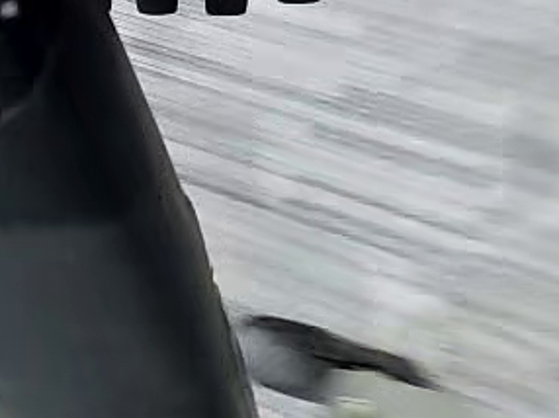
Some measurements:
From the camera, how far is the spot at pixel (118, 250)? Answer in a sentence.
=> The spot at pixel (118, 250) sits 6.3 centimeters from the camera.
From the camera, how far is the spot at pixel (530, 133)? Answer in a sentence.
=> The spot at pixel (530, 133) sits 62.5 centimeters from the camera.
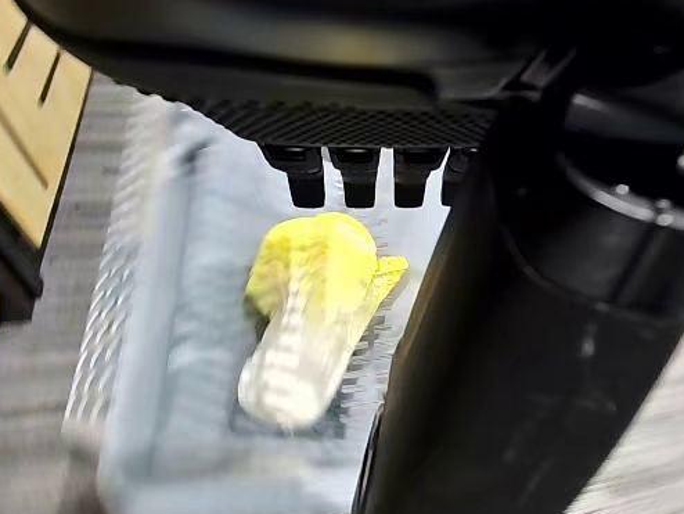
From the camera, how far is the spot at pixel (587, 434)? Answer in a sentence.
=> The spot at pixel (587, 434) sits 6.0 centimeters from the camera.
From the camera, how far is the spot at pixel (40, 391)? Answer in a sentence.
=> The spot at pixel (40, 391) sits 67.8 centimeters from the camera.
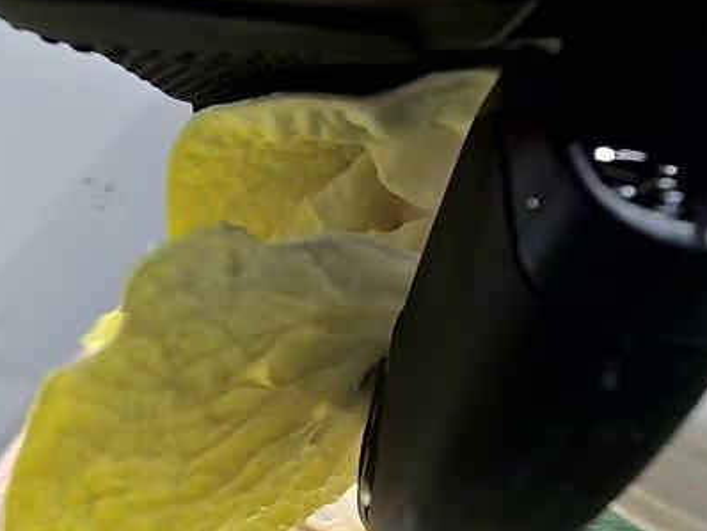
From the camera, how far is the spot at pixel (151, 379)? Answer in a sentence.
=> The spot at pixel (151, 379) sits 9.1 centimeters from the camera.
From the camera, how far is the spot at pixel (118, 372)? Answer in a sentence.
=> The spot at pixel (118, 372) sits 9.0 centimeters from the camera.
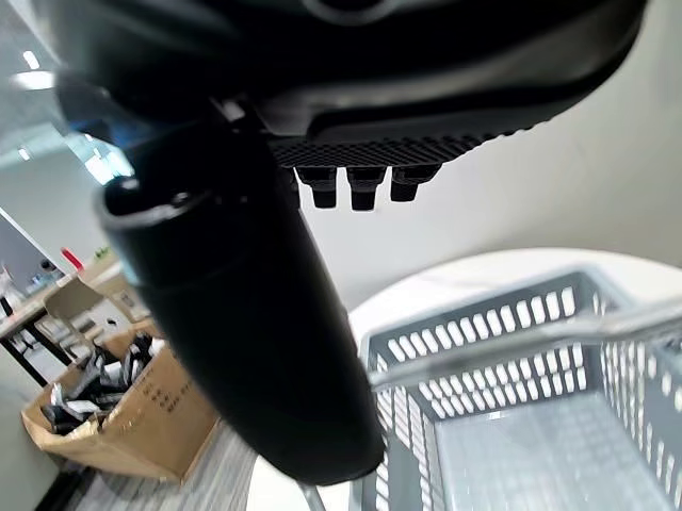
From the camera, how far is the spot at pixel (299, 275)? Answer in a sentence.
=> The spot at pixel (299, 275) sits 6.1 centimeters from the camera.
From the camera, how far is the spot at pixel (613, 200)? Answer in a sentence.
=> The spot at pixel (613, 200) sits 64.7 centimeters from the camera.
